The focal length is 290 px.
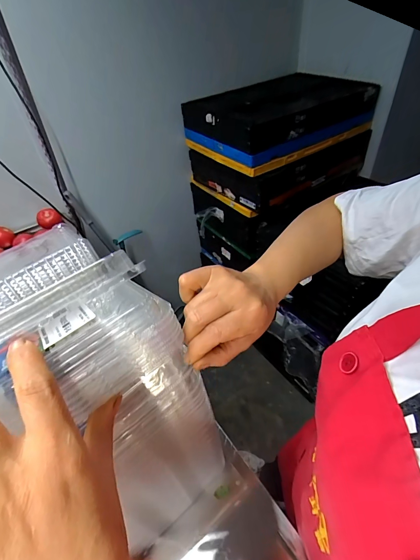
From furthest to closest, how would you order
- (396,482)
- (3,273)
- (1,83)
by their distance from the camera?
(1,83) > (3,273) > (396,482)

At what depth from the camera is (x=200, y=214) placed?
110.8cm

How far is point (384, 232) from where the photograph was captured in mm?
317

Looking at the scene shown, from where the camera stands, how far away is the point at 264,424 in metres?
1.145

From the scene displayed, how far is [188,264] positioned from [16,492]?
121.8 centimetres

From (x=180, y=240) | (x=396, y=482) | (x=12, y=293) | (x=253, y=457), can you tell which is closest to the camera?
(x=396, y=482)

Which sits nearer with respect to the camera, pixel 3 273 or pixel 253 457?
pixel 3 273

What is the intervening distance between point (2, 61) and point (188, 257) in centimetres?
85.2

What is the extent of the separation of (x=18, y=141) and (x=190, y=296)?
0.818 meters

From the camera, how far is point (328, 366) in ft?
0.917

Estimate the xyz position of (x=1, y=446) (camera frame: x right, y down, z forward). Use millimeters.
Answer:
(-95, 76, 134)

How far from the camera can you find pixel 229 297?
0.810 ft

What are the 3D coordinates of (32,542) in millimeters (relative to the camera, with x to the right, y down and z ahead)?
(-74, 109, 122)

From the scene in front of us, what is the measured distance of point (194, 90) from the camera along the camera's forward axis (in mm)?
830

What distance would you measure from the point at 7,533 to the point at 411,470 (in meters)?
0.217

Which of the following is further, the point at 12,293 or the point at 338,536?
the point at 12,293

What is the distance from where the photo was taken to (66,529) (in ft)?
0.427

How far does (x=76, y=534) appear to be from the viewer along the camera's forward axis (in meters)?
0.132

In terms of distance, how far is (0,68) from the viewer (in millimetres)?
670

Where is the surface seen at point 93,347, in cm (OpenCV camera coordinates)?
(-9.0, 5.3, 22.7)

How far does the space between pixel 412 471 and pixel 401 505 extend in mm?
21

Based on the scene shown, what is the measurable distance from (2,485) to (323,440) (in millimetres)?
228
